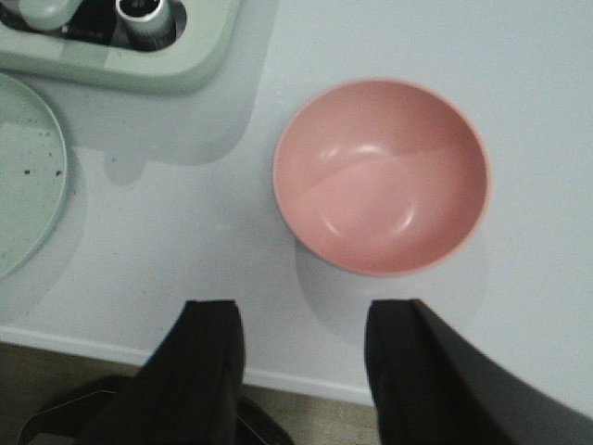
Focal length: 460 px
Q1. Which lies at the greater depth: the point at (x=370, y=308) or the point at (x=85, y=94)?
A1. the point at (x=85, y=94)

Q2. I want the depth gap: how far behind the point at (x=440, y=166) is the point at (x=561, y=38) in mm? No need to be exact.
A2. about 53 millimetres

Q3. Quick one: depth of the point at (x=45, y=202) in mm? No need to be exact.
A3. about 339 millimetres

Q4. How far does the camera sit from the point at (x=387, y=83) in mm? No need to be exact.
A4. about 311 millimetres

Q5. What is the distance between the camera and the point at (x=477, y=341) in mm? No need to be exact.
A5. about 314 millimetres

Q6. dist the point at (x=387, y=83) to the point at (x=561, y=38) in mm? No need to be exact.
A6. about 180 millimetres

